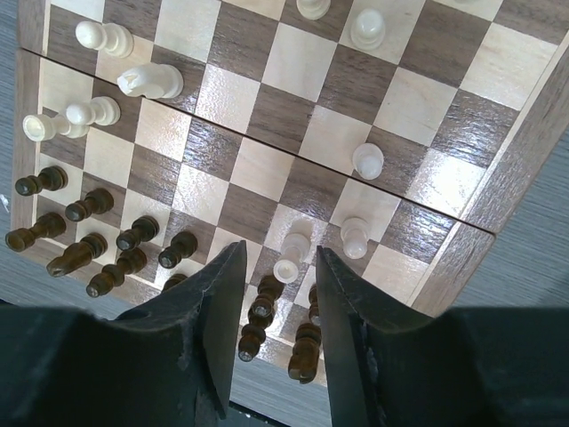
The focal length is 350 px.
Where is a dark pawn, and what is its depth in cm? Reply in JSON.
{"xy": [52, 178], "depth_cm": 21.3}
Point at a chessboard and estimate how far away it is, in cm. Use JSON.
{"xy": [457, 100], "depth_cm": 16.4}
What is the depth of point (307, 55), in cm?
17.0
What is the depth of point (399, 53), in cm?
16.2
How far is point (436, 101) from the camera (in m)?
0.166
